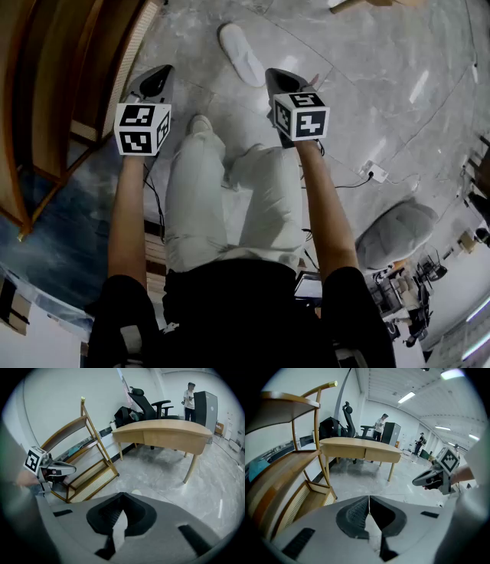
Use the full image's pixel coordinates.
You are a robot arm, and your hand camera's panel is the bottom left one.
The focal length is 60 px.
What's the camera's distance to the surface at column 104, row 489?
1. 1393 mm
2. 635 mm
2.
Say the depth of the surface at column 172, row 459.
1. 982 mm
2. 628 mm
2.
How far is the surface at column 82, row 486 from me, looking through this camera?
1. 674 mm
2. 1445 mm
1.
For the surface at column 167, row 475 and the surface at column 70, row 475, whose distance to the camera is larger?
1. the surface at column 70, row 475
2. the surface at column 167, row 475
1.
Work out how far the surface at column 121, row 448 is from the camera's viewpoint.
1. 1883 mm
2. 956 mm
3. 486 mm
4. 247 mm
2.
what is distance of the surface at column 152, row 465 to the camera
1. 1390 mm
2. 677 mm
2.
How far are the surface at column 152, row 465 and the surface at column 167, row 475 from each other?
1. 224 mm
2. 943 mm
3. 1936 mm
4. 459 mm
1.
